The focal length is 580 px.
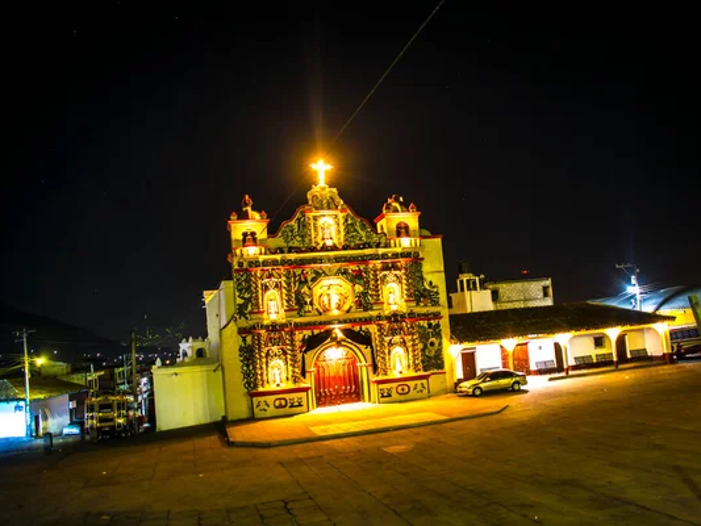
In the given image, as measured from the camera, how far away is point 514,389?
26780mm

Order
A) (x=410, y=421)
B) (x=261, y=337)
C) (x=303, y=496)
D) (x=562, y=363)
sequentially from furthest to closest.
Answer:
(x=562, y=363) → (x=261, y=337) → (x=410, y=421) → (x=303, y=496)

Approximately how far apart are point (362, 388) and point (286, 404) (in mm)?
3680

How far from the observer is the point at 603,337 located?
110ft

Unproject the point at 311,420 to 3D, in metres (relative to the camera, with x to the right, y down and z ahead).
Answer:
(-1.60, 6.39, 23.41)

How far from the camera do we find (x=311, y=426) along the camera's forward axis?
21.6 metres

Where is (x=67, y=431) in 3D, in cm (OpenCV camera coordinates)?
(-1531, 916, 3135)

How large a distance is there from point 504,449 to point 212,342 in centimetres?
2108

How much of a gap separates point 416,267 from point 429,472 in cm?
1563

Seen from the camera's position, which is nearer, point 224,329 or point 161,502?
point 161,502

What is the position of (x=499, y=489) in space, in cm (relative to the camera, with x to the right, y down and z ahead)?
(290, 442, 1120)

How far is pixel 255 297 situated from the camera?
86.2ft

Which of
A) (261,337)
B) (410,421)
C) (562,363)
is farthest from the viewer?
(562,363)

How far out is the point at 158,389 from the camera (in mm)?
26529

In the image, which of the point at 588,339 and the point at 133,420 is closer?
the point at 133,420

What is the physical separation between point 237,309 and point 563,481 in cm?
1777

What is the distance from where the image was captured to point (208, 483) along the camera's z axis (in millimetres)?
13855

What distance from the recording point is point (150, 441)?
23.1 meters

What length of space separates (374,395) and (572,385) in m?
9.26

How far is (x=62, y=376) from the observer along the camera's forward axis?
45.8 meters

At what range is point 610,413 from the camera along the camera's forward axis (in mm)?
18507

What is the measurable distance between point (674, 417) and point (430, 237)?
14.3 meters

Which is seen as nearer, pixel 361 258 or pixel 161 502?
pixel 161 502
